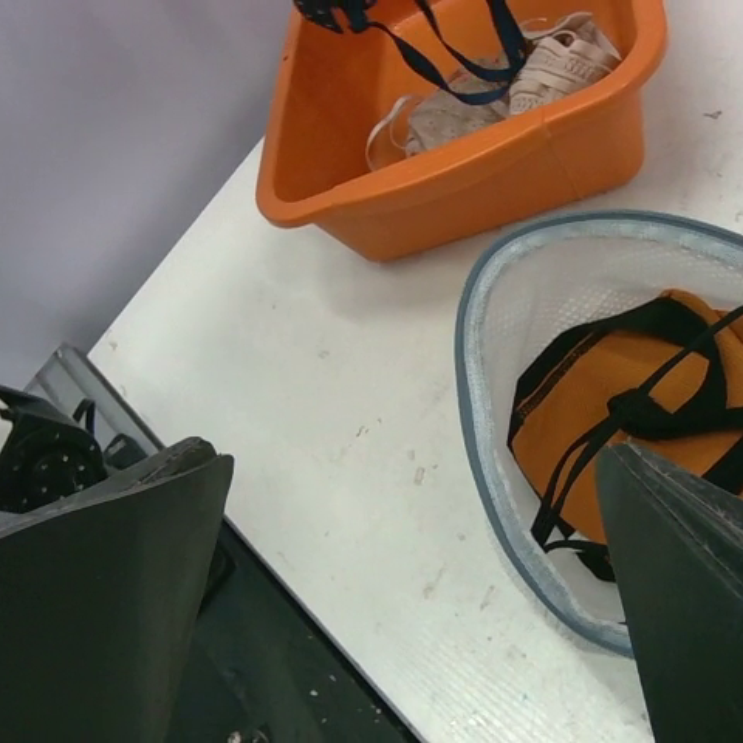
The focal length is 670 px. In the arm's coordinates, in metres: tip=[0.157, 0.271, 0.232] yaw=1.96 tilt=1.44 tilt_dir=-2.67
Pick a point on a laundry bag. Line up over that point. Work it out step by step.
Laundry bag: pixel (579, 271)
Where the gripper would land: (554, 561)
Gap right in the picture ≈ 0.017 m
Gap up in the picture ≈ 0.136 m
Picture right, in the arm's axes = (cos(yaw), sin(yaw)) = (cos(1.96), sin(1.96)) = (-0.379, 0.925)
Picture up, in the arm's axes = (-sin(yaw), cos(yaw)) = (-0.925, -0.379)
Move = gap right * picture right + gap up * picture up = 0.017 * (-0.379, 0.925) + 0.136 * (-0.925, -0.379) = (-0.132, -0.036) m
Goal = tip + move = (0.157, 0.271) + (-0.132, -0.036) = (0.025, 0.235) m
Length of the move = sqrt((-0.132)^2 + (-0.036)^2) = 0.137 m
Lined up before moving (within 0.02 m)? 0.137 >= 0.02, so no
